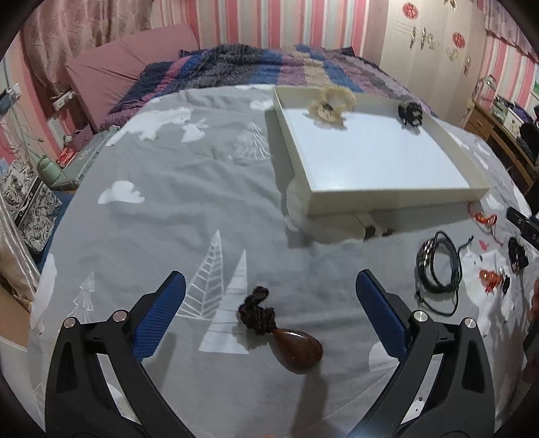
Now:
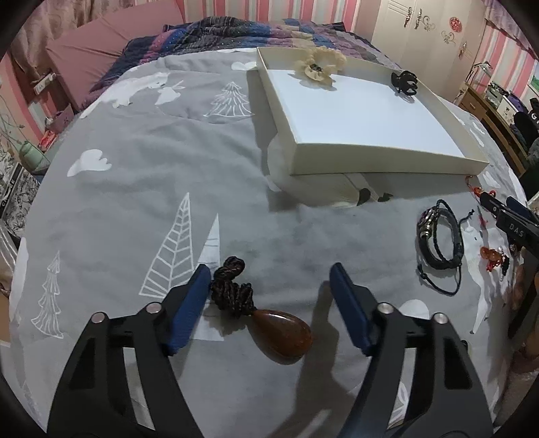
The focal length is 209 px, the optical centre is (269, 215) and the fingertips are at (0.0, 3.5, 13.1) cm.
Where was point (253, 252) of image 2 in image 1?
[275, 282]
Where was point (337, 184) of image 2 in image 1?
[346, 223]
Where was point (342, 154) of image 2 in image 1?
[351, 198]
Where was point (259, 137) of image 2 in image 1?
[278, 179]
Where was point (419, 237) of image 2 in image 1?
[418, 266]
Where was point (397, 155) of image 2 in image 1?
[400, 195]
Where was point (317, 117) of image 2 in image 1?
[329, 160]
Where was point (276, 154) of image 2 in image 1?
[293, 196]
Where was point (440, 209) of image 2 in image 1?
[439, 239]
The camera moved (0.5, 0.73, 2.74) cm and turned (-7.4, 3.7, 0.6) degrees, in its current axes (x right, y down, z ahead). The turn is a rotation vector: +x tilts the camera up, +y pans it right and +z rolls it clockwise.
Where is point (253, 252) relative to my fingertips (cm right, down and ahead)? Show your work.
In image 1: (275, 282)
Lens distortion: small
With the camera's turn undone = (275, 282) rotated by (7.4, -3.7, -0.6) degrees = (262, 253)
Disparity in x = 262 - 253 = 9 px, too small to triangulate
Depth ~ 12.9 cm
Right of the camera = (x - centre x) * depth / focal length = (253 - 269) * 12.9 / 209 = -1.0 cm
Down from the camera = (y - centre y) * depth / focal length = (252 - 215) * 12.9 / 209 = 2.3 cm
Offset = (right, down, depth) - fingertips = (-1.0, 2.3, 12.9) - (0.0, 3.5, 13.1) = (-1.0, -1.2, -0.2) cm
Is that point where the fingertips would close? maybe
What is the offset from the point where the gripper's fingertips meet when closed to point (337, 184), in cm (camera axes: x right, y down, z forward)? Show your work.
In image 1: (346, 223)
Lens distortion: too large to triangulate
Depth ~ 15.9 cm
Right of the camera ~ 5.4 cm
Down from the camera ~ -2.4 cm
Offset = (right, down, depth) - fingertips = (5.4, -2.4, 15.9) - (0.0, 3.5, 13.1) = (5.4, -5.9, 2.8) cm
Is that point where the fingertips would close? no
